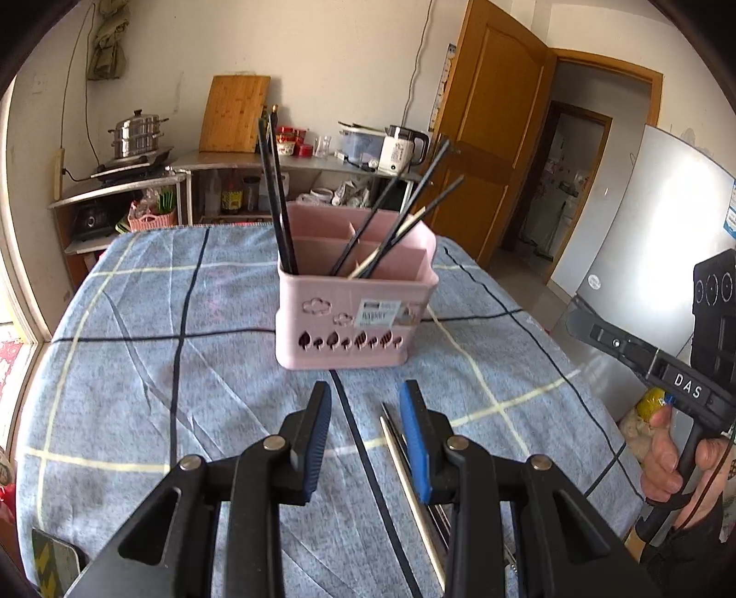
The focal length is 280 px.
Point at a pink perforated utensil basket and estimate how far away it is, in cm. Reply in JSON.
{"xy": [333, 322], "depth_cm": 25.6}
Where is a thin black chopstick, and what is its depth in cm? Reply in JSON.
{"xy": [353, 241], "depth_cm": 25.0}
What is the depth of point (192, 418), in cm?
20.2
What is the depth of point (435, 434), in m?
0.080
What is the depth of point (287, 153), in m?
1.192
